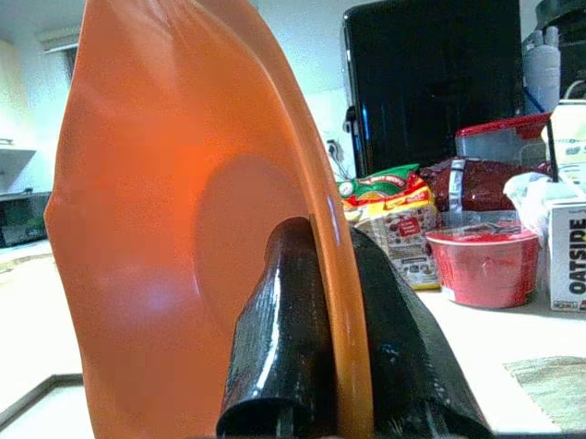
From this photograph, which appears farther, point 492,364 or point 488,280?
point 488,280

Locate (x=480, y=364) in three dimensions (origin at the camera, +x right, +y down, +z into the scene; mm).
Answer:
(163, 127, 325)

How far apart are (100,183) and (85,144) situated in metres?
0.02

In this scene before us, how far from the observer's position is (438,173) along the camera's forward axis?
591 mm

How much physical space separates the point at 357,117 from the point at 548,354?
0.55 meters

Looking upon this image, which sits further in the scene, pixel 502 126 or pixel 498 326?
pixel 502 126

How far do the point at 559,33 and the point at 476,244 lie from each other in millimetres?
573

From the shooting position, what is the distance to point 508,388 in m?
0.29

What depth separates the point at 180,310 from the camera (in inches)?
6.84

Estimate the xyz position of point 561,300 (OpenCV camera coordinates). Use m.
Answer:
(0.287, 0.086, 0.397)

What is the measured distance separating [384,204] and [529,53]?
16.40 inches

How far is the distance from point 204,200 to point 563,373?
0.31 metres

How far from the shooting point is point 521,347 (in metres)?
0.34

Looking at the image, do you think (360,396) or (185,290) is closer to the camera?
(360,396)

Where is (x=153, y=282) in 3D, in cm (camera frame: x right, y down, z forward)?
(-6.7, 3.0, 17.8)

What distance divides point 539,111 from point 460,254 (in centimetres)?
42.0

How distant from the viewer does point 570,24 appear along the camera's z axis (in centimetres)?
73.3

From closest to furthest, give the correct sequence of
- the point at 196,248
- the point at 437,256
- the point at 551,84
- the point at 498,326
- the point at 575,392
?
the point at 196,248, the point at 575,392, the point at 498,326, the point at 437,256, the point at 551,84

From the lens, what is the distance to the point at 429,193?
20.76 inches

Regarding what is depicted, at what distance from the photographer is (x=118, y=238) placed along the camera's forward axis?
0.597 ft

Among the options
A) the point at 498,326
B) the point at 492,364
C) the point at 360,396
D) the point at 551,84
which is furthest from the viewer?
the point at 551,84

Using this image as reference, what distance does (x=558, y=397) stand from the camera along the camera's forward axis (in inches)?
10.64

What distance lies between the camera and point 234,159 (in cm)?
14.1
